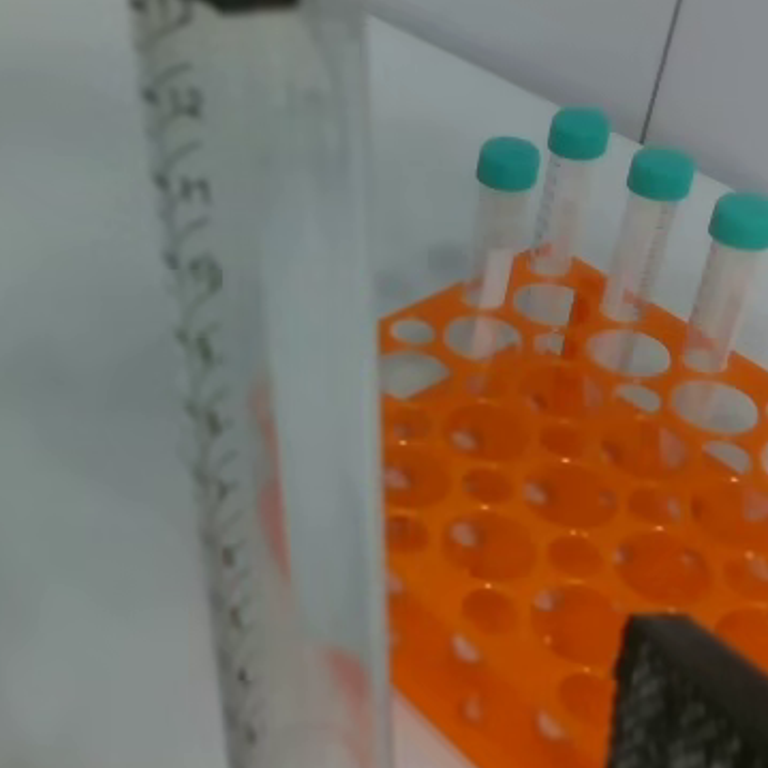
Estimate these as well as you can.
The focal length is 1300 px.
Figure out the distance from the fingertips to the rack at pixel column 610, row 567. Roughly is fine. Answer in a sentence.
The distance from the fingertips to the rack at pixel column 610, row 567 is 287mm.

